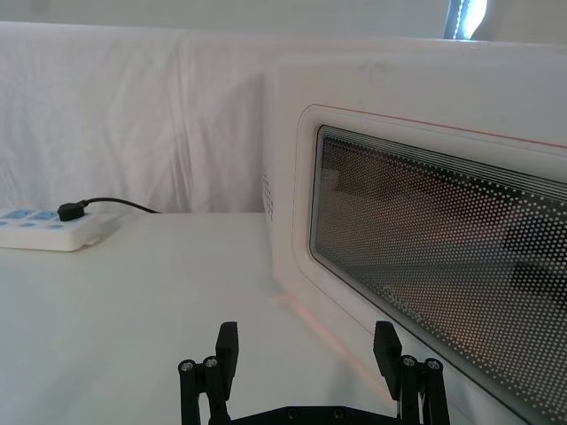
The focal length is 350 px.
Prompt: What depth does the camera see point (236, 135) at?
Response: ~654mm

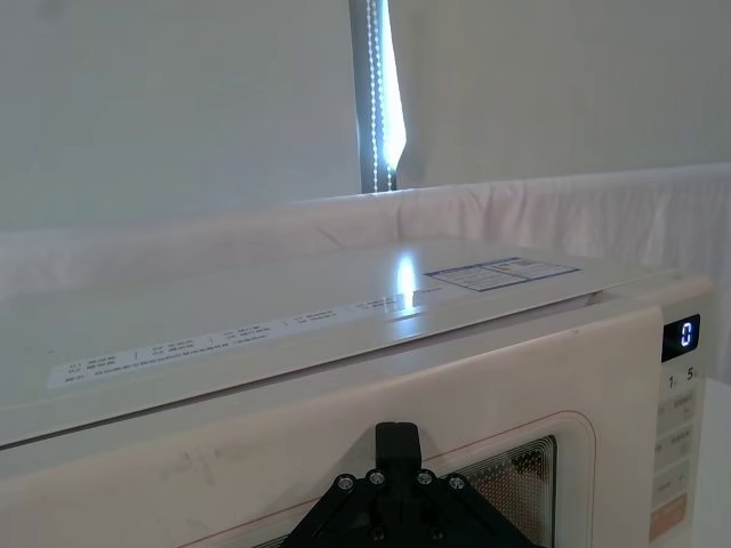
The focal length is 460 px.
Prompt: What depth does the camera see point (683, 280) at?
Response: ~280mm

